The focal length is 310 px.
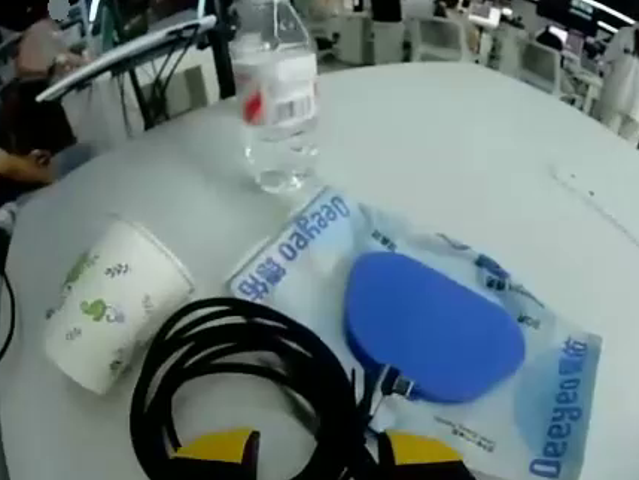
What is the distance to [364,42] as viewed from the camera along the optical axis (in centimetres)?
321.8

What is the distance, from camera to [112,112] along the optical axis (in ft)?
4.25

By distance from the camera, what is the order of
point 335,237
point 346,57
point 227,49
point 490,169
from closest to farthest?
point 335,237
point 490,169
point 227,49
point 346,57

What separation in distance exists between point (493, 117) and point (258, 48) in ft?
1.34

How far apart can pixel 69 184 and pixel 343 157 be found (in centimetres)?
36.7

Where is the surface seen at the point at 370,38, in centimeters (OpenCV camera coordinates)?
(59.0, -237.9, 310.3)

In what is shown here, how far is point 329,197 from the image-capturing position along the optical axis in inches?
8.20

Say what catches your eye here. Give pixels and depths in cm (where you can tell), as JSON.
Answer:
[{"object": "coiled black cable", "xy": [230, 388]}, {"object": "white table", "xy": [475, 179], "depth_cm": 27.5}, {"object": "blue packet", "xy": [437, 327], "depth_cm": 14.9}]

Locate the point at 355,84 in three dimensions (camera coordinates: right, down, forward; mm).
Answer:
(64, -279, 511)

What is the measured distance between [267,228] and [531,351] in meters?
0.19

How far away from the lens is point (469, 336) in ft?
0.47

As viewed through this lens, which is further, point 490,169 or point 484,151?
point 484,151

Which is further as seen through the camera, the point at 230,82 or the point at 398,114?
the point at 230,82

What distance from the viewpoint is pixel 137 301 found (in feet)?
0.43

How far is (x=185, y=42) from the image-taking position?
1.140 ft

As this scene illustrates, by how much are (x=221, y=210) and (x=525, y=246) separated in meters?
0.24

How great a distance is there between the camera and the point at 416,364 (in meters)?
0.14

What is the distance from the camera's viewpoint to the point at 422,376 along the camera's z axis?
13.1 cm
